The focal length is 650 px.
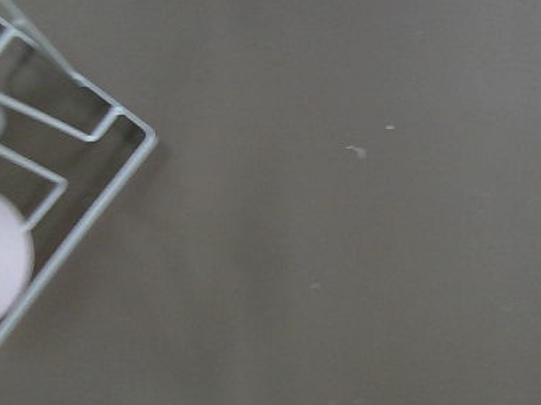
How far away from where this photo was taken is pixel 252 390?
1.217 ft

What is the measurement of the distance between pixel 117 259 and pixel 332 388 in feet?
0.474

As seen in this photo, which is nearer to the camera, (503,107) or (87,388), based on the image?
(87,388)

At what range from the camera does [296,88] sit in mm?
395

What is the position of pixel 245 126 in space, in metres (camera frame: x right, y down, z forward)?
(-0.014, -0.045, 0.391)

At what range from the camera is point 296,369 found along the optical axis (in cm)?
37.3

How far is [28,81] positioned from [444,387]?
301 millimetres

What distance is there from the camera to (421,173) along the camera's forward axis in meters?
0.391

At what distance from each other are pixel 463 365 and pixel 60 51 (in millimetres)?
300

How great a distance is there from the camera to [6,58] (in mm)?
391

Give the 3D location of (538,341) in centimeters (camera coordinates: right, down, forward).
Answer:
(16.2, 8.4, 38.1)

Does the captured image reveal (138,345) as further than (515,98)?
No

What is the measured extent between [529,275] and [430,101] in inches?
4.80

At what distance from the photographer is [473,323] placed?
38.1cm

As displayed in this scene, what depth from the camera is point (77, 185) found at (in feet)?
1.257

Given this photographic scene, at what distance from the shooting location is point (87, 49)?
39.4 centimetres

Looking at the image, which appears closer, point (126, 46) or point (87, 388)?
point (87, 388)

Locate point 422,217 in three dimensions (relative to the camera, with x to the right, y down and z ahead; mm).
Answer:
(92, 9, 388)

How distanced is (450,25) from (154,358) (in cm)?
26.8

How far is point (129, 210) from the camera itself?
1.254 feet

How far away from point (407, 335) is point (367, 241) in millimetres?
60
